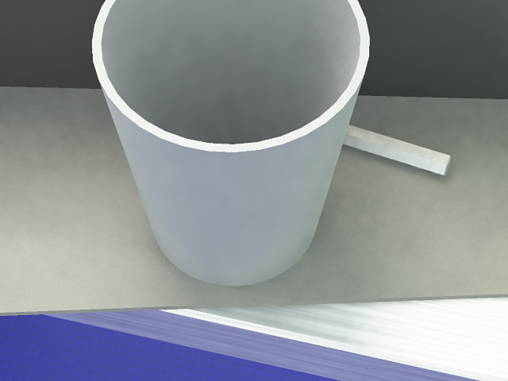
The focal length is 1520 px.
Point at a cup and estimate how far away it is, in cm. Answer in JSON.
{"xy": [232, 100], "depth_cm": 57.8}
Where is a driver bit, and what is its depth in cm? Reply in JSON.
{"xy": [397, 150], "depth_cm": 59.2}
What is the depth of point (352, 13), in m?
0.507
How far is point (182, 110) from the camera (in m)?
0.573
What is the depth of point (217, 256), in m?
0.544
